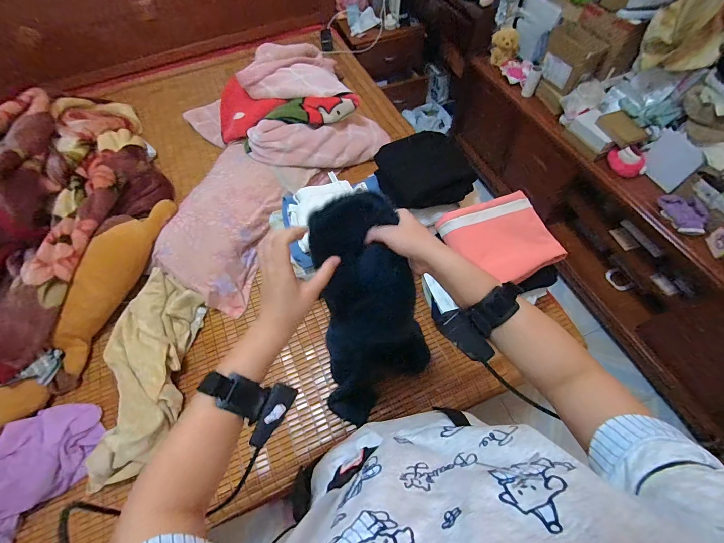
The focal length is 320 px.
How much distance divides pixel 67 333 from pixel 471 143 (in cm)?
199.0

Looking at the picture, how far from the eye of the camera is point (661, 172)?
105.9 cm

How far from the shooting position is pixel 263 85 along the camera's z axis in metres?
1.163

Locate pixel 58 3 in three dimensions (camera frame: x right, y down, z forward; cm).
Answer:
(-148.4, -131.1, 158.3)

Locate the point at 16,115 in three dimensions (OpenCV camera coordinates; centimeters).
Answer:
(-119.5, -53.9, 112.2)

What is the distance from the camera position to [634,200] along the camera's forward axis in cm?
106.2

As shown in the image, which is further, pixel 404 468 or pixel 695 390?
pixel 695 390

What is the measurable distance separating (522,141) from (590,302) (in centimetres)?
79.7

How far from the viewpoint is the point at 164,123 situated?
4.977ft

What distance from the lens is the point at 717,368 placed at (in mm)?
1059

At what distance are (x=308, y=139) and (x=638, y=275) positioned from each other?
4.430 feet

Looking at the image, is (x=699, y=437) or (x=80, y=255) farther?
(x=699, y=437)

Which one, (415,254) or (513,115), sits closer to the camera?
(415,254)

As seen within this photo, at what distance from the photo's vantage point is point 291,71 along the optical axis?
118.9cm

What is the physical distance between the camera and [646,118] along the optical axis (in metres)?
1.057

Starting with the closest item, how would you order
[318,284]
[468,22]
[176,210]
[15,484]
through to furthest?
1. [318,284]
2. [15,484]
3. [176,210]
4. [468,22]

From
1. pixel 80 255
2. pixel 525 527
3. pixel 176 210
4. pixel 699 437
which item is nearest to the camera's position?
pixel 525 527

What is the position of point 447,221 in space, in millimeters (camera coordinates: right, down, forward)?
(214, -126, 814)

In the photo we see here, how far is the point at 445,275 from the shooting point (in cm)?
39.6

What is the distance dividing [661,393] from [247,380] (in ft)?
5.360

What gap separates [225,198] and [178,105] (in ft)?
2.958

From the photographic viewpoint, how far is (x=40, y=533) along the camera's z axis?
2.519ft

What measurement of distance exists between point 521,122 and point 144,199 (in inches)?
62.53
